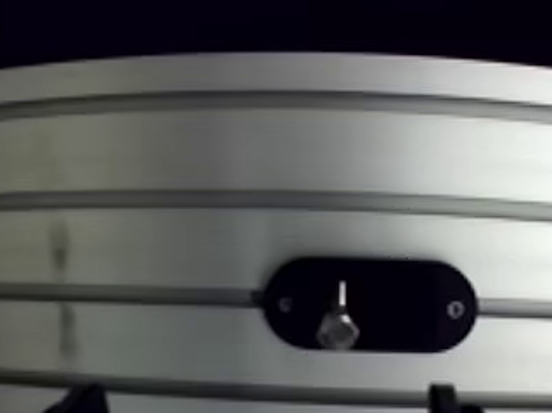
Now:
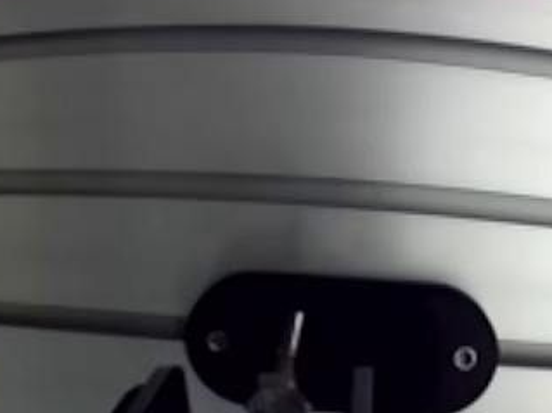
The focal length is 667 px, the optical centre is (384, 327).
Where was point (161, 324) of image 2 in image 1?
[244, 296]
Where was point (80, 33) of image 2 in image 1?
[179, 94]
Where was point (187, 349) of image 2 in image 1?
[265, 313]
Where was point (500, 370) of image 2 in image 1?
[480, 319]
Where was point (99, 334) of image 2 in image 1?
[197, 306]
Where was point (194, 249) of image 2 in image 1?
[268, 243]
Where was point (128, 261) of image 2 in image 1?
[220, 253]
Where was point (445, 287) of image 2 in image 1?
[440, 263]
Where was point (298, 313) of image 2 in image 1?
[342, 282]
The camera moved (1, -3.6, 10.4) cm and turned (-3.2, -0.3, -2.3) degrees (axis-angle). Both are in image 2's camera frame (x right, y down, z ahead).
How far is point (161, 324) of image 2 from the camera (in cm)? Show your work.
Match in image 1: (244, 296)
Lens distortion: too large to triangulate
Depth ≈ 22.9 cm
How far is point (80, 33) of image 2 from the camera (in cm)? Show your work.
Match in image 1: (179, 94)
Lens distortion: too large to triangulate
Depth ≈ 19.9 cm
